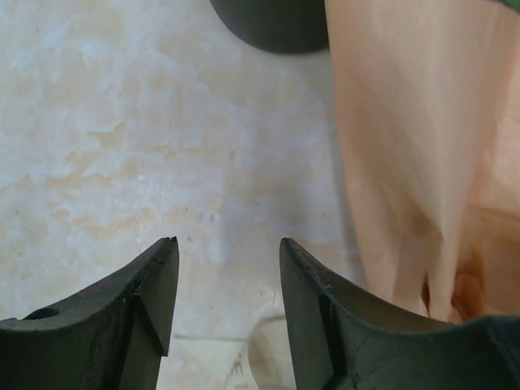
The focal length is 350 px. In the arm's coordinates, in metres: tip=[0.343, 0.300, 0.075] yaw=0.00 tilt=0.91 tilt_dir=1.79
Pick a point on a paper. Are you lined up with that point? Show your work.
Paper: at (457, 76)
Spot straight below the gripper: (253, 234)
Error right in the image ≈ 0.076 m
Error up in the image ≈ 0.053 m
Image right, in the arm's axes = (cos(yaw), sin(yaw)) = (cos(0.00), sin(0.00)) = (1.000, 0.000)
Image up, in the arm's axes = (-sin(yaw), cos(yaw)) = (0.000, 1.000)
Move = error right × image right + error up × image up = 0.076 × (1.000, 0.000) + 0.053 × (0.000, 1.000) = (0.076, 0.053) m
New position = tip + move = (0.343, 0.300) + (0.076, 0.053) = (0.419, 0.353) m
Distance to move = √(0.076² + 0.053²) = 0.093 m
Lined up (within 0.02 m)? 0.093 ≥ 0.02, so no
